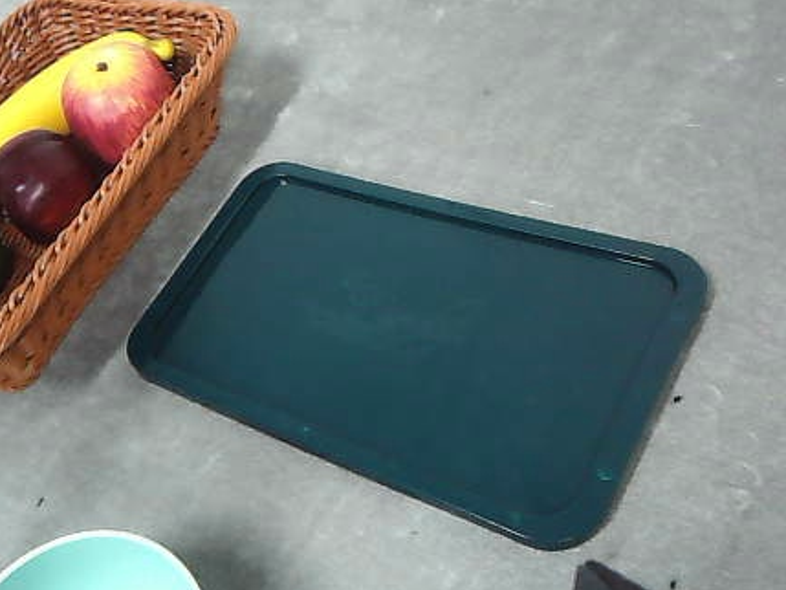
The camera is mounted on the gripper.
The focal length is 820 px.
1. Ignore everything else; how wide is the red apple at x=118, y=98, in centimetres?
Around 5.8 centimeters
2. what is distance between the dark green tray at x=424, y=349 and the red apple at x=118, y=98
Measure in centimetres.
Around 23.7 centimeters
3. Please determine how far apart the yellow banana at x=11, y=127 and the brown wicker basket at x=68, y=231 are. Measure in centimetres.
Around 14.3 centimeters
